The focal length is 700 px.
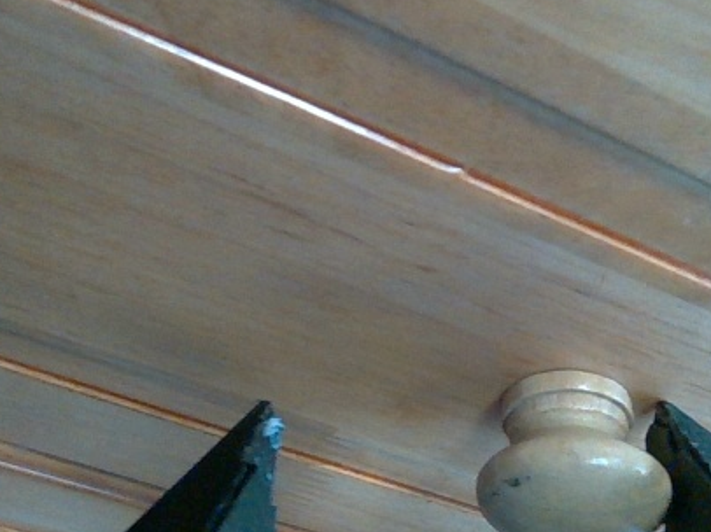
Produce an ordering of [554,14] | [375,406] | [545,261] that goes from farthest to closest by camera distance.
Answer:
[375,406] > [545,261] > [554,14]

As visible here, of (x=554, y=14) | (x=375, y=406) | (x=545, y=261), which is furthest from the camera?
(x=375, y=406)

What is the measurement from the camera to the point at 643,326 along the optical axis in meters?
0.085

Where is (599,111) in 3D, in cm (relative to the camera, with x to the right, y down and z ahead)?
(2.3, -1.5, 6.5)

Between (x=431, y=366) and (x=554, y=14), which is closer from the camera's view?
(x=554, y=14)

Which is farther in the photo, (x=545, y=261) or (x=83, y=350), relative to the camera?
(x=83, y=350)

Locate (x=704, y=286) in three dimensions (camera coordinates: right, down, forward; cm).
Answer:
(4.1, 0.2, 7.9)

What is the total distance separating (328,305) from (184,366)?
0.095 feet

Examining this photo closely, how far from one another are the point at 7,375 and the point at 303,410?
4.9cm

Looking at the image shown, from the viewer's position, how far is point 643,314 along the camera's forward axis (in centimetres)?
8.4

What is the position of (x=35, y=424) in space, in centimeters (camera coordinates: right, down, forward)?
(-5.7, 2.8, 12.7)

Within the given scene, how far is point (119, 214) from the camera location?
85 millimetres

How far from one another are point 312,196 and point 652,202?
0.037 metres

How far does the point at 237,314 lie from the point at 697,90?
62 millimetres

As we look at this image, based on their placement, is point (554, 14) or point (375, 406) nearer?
point (554, 14)

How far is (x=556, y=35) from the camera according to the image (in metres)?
0.061

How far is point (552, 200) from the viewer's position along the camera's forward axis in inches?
2.91

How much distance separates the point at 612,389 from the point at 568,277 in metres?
0.021

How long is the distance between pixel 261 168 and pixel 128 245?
0.077ft

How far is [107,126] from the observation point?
0.076 metres

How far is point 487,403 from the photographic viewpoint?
0.102m

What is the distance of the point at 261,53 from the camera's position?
0.220 ft

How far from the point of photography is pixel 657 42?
0.196 ft
